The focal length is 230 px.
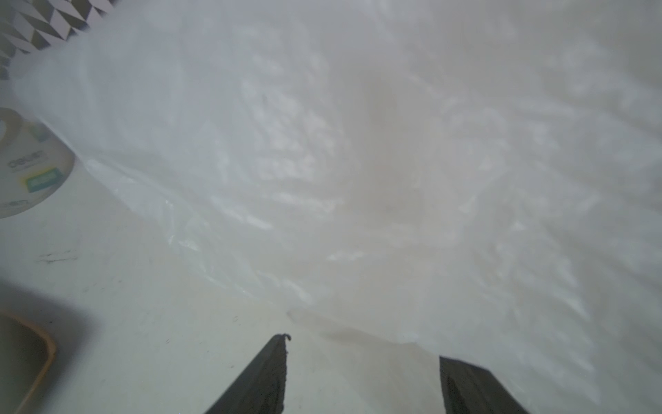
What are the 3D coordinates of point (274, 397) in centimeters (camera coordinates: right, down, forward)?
(-2.6, 6.2, 8.3)

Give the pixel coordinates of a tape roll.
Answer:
(32, 161)

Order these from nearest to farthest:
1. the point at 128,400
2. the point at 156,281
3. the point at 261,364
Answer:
the point at 261,364 < the point at 128,400 < the point at 156,281

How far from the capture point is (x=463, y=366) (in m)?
0.075

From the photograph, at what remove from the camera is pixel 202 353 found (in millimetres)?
179

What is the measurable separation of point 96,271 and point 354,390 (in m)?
0.243

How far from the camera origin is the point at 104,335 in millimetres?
182

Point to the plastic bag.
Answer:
(394, 143)

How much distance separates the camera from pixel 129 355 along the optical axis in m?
0.177

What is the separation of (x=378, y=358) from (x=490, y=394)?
0.406ft

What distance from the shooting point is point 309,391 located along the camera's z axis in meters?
0.167

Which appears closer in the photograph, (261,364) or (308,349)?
(261,364)

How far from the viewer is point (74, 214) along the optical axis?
23.4 centimetres

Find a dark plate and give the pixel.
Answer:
[17, 358]

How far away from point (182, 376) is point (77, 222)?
0.620 ft

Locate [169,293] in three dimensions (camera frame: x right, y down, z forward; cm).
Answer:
(-15.1, 6.3, 19.7)

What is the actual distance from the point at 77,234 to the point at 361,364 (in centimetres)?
29.0

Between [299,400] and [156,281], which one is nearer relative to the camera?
[299,400]

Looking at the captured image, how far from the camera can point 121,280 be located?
20.2 centimetres

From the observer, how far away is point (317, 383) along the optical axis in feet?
0.555
